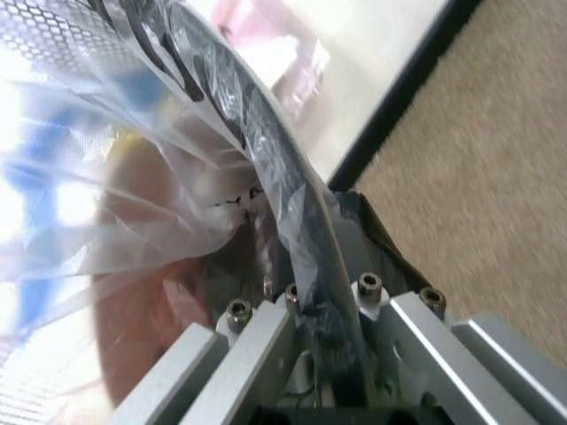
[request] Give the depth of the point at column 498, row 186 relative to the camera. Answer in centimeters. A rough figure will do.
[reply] Approx. 36 centimeters
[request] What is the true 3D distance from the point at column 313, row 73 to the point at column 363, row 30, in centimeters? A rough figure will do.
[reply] Approx. 13 centimeters
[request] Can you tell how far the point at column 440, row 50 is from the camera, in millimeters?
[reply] Approx. 455 millimeters
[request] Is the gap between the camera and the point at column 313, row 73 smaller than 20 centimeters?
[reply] Nope
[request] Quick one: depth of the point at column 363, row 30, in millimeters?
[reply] Approx. 413 millimeters
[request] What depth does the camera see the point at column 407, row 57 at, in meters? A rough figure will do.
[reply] Approx. 0.45 meters
